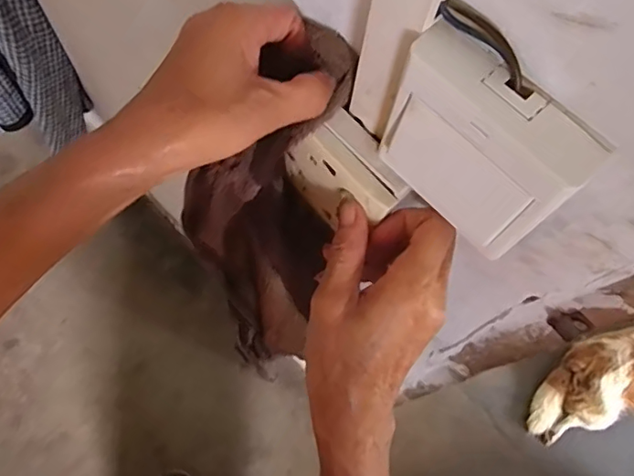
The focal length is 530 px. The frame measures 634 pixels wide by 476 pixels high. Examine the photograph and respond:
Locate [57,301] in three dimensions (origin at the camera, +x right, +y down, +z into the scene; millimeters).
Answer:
(-670, 162, 1361)

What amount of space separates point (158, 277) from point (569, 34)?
1326mm

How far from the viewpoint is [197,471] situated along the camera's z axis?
1.286 meters

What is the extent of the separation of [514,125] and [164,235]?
4.251 feet

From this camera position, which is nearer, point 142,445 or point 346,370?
point 346,370

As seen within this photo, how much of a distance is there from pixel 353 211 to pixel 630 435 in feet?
4.547

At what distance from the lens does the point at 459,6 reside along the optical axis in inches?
8.25

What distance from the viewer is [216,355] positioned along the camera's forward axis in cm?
134.1

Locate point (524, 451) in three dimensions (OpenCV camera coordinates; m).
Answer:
(0.534, 0.549, 1.386)

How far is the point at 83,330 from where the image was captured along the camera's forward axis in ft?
4.473

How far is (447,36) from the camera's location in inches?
8.56

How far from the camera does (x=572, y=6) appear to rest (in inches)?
7.08

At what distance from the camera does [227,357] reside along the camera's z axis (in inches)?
52.90

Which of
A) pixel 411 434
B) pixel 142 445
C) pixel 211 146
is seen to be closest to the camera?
pixel 211 146

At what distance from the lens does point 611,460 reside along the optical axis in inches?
52.25

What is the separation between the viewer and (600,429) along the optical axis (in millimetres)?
1375

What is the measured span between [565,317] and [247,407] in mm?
1116

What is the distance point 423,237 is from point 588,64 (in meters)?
0.122

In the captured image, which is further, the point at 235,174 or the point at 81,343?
the point at 81,343

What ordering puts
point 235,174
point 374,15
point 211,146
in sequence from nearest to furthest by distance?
point 374,15 < point 211,146 < point 235,174

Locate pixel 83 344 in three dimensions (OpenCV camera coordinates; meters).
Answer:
(-0.597, 0.273, 1.354)

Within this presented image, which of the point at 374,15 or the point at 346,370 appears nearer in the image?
the point at 374,15

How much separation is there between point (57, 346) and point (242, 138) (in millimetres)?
1280
